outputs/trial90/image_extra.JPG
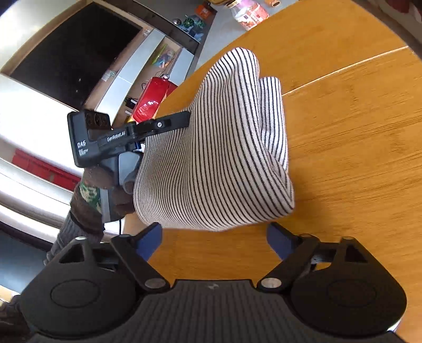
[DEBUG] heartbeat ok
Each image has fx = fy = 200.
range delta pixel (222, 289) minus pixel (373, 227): -1.7 inches.
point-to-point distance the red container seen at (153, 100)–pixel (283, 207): 32.3 inches.
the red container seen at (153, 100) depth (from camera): 31.4 inches.
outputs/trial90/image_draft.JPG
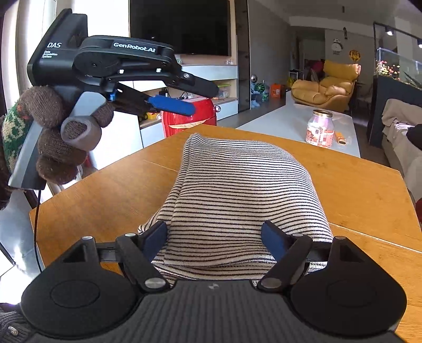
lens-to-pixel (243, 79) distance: 110.0 inches.
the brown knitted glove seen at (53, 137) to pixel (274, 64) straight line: 195.3 inches.
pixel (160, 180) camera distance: 13.0 inches.
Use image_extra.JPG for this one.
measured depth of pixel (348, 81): 5.7 inches.
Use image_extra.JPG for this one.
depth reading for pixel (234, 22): 31.6 inches.
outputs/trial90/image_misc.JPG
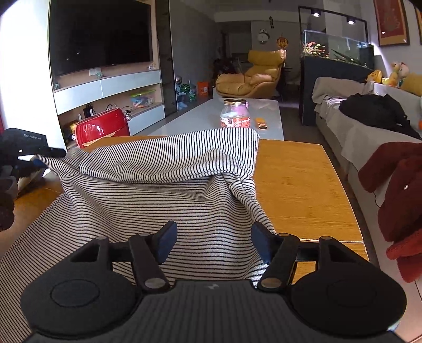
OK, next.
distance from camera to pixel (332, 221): 7.6 inches.
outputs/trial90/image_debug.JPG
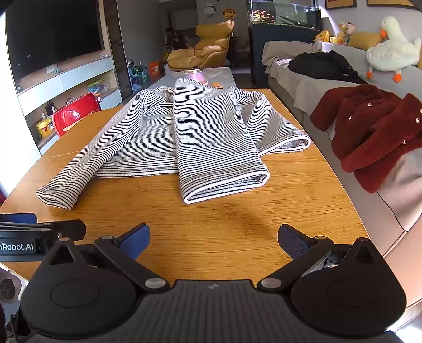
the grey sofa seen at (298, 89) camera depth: 45.1 inches.
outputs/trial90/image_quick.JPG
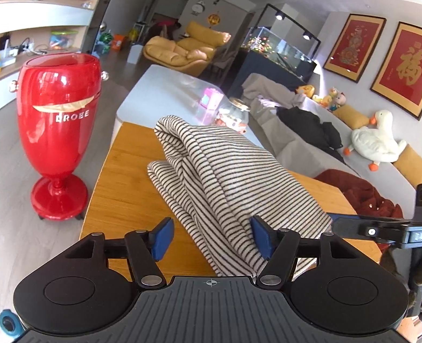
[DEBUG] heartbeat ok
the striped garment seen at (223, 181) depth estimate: 6.2 inches.
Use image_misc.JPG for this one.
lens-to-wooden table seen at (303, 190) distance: 9.8 inches.
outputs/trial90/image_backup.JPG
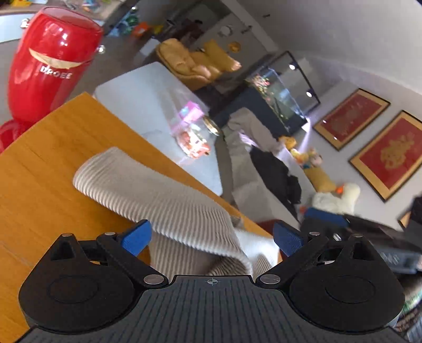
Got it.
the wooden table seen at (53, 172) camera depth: 6.0 inches.
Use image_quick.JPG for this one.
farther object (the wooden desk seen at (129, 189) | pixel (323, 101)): Pixel (323, 101).
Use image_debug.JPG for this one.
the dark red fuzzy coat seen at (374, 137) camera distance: 16.0 inches.
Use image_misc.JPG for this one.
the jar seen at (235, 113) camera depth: 28.6 inches.
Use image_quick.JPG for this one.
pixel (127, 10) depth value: 119.5 inches.
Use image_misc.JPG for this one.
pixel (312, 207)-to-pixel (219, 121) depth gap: 30.5 inches.
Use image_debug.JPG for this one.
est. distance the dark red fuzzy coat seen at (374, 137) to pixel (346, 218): 17.0 inches.
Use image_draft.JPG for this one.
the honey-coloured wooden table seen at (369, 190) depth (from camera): 10.6 inches.
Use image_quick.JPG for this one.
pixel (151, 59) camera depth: 78.1 inches.
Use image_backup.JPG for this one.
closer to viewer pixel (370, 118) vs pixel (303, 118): Pixel (370, 118).
